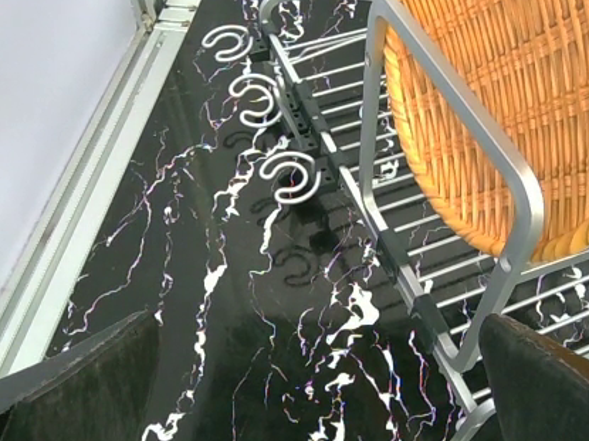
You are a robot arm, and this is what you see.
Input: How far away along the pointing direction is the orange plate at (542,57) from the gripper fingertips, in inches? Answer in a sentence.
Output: Counting only the direction the gripper points, the orange plate at (542,57) is ahead of the jaw tips by 4.4 inches.
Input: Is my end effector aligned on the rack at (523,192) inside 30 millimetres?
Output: No.
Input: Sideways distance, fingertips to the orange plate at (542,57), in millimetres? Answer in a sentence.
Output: Measured sideways from the fingers, the position of the orange plate at (542,57) is 82 millimetres right.
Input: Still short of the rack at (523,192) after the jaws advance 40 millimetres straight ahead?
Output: Yes.
